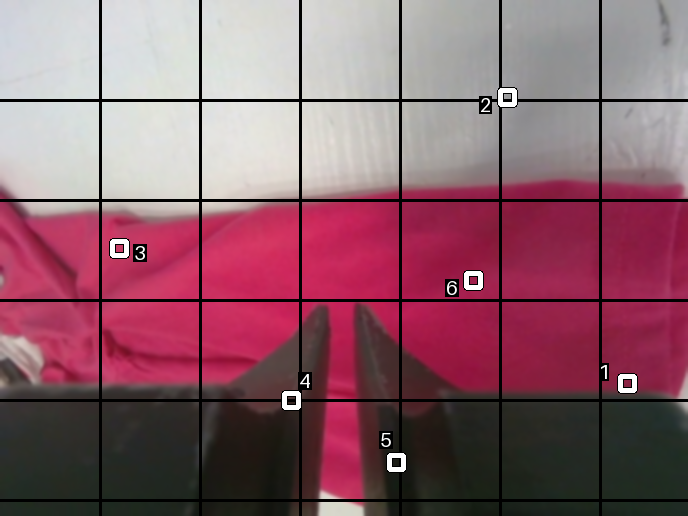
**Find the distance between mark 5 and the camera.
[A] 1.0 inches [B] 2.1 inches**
B

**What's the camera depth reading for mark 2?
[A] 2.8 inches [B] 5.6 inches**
B

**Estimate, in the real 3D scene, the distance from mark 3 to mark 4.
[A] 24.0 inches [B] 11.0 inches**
B

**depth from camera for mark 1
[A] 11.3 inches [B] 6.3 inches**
B

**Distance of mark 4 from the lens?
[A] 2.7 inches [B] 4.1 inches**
A

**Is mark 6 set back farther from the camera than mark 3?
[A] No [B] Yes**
A

